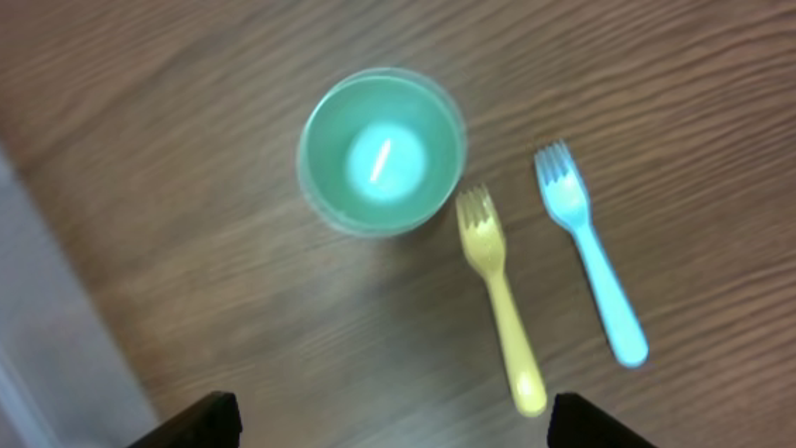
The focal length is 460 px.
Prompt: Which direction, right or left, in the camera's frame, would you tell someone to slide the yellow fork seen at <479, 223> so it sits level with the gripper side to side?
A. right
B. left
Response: B

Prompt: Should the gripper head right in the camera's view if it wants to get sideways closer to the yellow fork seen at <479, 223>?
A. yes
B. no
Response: A

